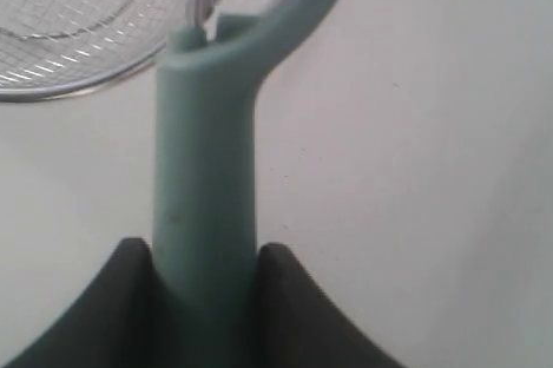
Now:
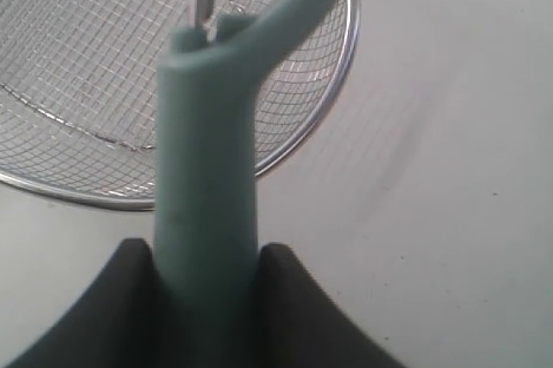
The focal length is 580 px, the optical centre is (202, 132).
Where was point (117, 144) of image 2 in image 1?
[2, 33]
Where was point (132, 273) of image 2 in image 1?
on the gripper
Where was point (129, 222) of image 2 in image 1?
[18, 116]
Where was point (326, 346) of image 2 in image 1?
on the gripper
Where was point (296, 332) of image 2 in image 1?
on the gripper
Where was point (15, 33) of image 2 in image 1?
out of view
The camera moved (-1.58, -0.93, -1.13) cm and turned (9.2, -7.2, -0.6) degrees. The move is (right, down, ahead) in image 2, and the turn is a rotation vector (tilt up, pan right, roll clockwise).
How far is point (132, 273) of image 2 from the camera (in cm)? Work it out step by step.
Same point in image 1: it moves with the camera, so can't triangulate
Depth by eye ≈ 10.0 cm
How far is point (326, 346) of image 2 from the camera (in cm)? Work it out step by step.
Same point in image 1: it moves with the camera, so can't triangulate
Depth by eye ≈ 7.9 cm
